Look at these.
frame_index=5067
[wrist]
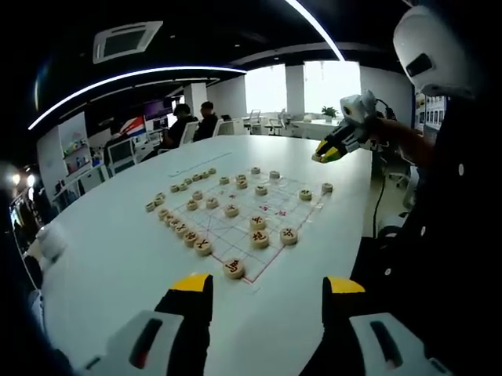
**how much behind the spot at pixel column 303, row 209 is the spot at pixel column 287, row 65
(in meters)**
3.247

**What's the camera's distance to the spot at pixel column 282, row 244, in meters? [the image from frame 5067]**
0.232

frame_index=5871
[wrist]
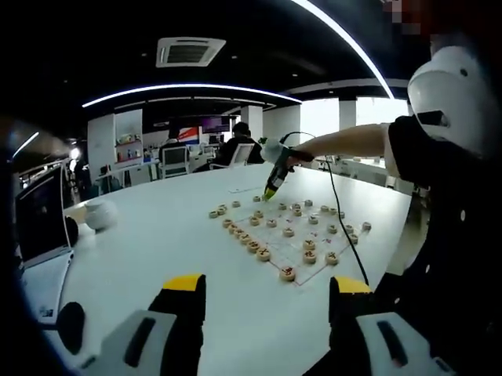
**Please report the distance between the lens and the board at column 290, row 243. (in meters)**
0.338

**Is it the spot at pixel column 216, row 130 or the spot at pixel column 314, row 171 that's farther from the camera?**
spot at pixel column 216, row 130

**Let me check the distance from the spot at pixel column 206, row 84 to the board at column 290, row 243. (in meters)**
4.307

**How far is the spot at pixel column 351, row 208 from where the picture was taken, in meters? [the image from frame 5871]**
0.507

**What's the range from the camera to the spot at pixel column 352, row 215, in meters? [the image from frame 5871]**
0.449

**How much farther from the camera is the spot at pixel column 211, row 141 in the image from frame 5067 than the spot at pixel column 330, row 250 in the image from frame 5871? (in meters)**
0.735

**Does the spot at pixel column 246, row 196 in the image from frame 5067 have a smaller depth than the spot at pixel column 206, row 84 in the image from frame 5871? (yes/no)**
Yes

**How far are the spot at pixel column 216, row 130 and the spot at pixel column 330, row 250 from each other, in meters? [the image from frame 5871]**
3.324

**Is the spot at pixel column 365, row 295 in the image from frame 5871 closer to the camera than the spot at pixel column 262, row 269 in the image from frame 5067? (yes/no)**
Yes

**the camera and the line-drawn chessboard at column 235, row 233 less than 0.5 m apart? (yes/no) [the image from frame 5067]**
Yes

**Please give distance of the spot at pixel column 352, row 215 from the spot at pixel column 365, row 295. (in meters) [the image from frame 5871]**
0.432

